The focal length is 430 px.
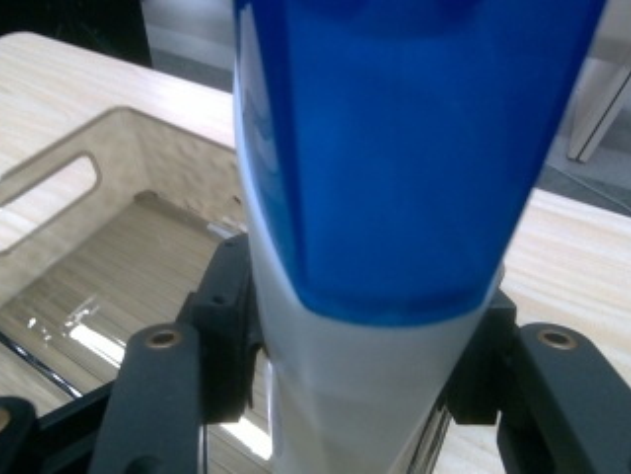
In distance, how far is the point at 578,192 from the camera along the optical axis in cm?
130.2

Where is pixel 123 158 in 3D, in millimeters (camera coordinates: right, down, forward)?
(-138, -56, 300)

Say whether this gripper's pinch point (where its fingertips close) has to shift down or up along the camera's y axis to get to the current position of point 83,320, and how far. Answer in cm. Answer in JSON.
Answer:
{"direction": "down", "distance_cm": 4.6}

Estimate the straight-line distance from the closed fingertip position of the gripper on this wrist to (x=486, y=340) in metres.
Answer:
0.046

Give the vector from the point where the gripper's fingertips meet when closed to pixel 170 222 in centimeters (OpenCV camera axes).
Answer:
(-11.1, -1.8, 20.3)

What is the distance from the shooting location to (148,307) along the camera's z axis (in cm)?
26.8

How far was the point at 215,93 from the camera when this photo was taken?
0.441 m

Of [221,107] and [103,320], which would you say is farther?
[221,107]

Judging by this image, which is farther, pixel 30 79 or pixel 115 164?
pixel 30 79

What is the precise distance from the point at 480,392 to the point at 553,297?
247 mm

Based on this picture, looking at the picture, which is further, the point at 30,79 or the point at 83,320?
the point at 30,79

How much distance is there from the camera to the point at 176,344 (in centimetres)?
6.6

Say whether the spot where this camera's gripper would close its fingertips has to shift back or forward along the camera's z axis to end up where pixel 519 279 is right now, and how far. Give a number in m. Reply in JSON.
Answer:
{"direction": "forward", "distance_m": 0.187}

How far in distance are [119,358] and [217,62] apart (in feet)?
5.656

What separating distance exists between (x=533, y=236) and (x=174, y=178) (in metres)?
0.270

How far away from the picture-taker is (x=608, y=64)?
1.319 metres

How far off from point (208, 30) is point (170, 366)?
2150 millimetres

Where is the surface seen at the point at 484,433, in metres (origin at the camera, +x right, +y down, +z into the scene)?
(0.089, 0.104, 0.230)

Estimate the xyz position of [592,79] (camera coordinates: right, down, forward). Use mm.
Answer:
(888, -504, 1415)

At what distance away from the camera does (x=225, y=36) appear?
189.2 cm

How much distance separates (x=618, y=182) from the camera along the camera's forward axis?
1.339 metres

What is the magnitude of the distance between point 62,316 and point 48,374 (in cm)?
11.7

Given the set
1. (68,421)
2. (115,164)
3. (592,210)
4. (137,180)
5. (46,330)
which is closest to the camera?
(68,421)

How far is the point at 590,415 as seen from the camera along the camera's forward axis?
0.054 m

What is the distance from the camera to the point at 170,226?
312 millimetres

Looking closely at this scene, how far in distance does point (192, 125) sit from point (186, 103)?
3.9 cm

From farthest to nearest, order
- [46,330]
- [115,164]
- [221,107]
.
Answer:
[221,107] → [115,164] → [46,330]
